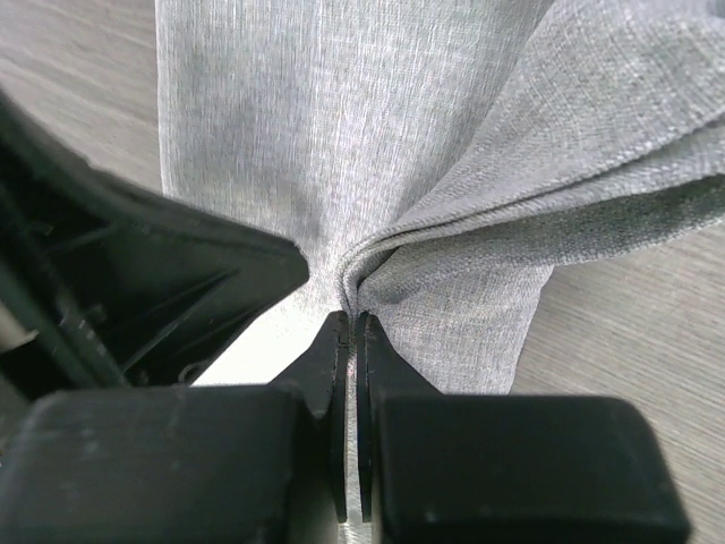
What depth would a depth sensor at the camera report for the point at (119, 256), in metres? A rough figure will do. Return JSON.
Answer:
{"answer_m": 0.12}
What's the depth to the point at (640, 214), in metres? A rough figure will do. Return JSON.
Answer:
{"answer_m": 0.12}
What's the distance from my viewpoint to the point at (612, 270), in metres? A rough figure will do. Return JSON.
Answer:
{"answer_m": 0.15}
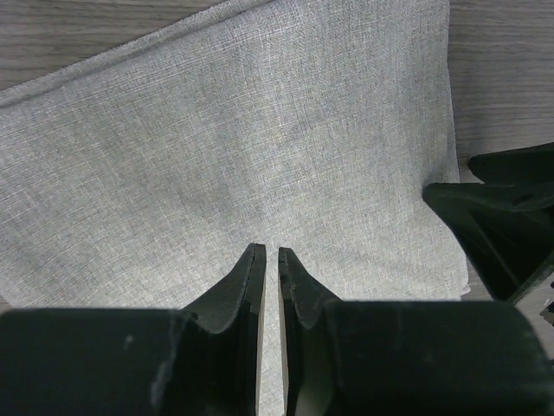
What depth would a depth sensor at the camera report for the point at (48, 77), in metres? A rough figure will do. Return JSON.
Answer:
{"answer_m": 0.14}
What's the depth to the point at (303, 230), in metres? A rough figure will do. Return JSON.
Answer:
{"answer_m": 0.20}
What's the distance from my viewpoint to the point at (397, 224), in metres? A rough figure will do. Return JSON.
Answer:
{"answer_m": 0.22}
